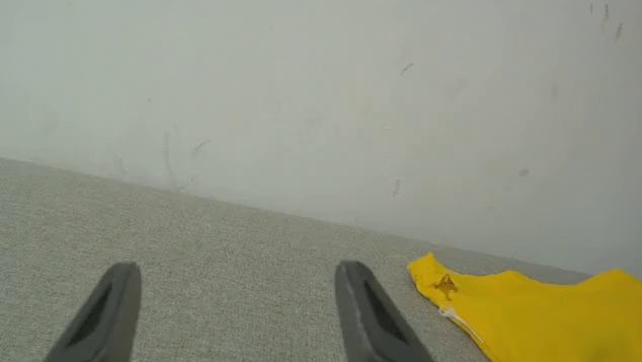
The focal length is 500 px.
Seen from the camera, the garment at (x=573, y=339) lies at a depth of 0.319 meters.
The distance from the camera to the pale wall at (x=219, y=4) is 0.500 meters.
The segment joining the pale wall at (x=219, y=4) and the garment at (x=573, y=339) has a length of 0.412 meters.
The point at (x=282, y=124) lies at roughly 0.552 meters from the camera.
